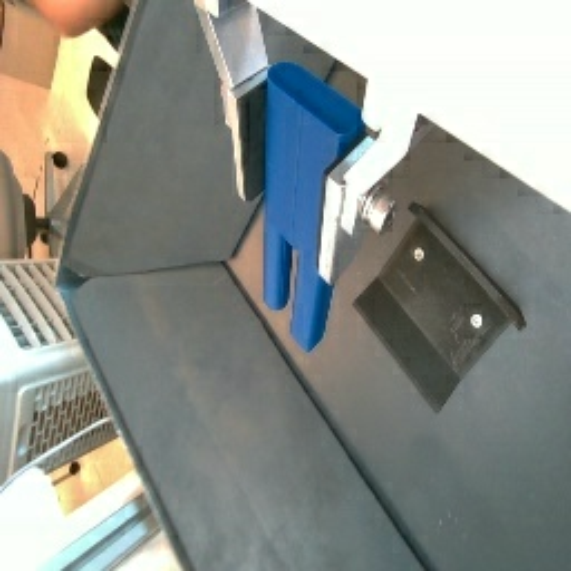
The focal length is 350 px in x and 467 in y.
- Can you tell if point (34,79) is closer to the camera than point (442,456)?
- no
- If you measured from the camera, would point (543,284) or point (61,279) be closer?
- point (543,284)
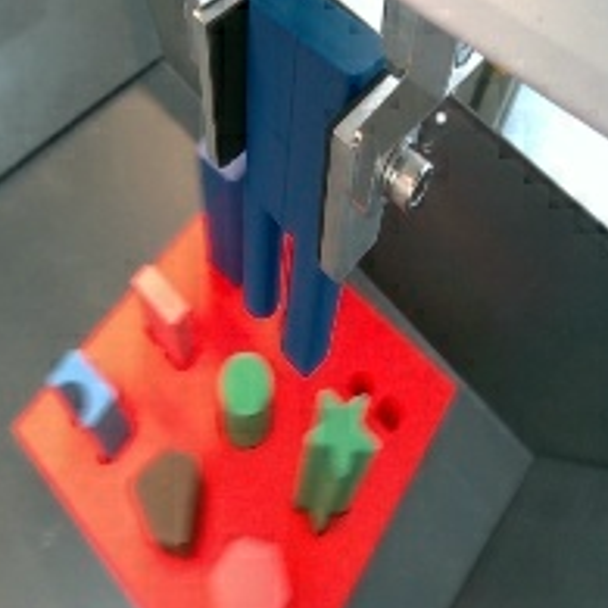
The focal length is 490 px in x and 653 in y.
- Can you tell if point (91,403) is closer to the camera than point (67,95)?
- yes
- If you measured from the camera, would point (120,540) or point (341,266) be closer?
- point (341,266)
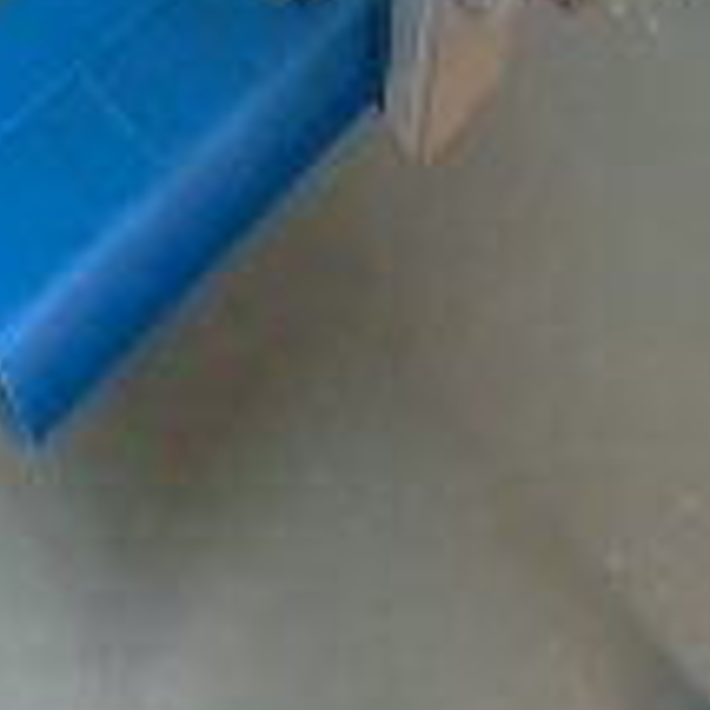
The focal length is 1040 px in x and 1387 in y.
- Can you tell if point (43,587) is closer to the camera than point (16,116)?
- no
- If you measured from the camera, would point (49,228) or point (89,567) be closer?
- point (49,228)
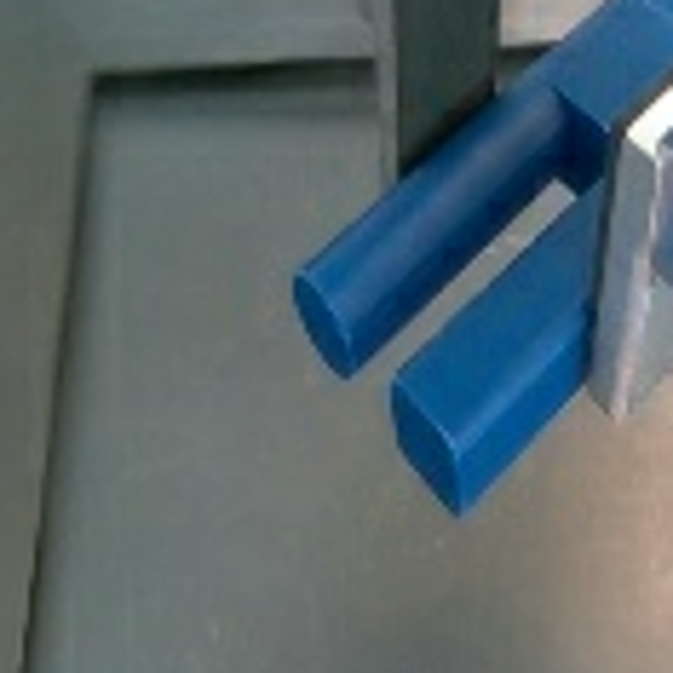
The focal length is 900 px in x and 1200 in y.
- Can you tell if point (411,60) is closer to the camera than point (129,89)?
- yes
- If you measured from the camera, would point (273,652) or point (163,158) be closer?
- point (273,652)
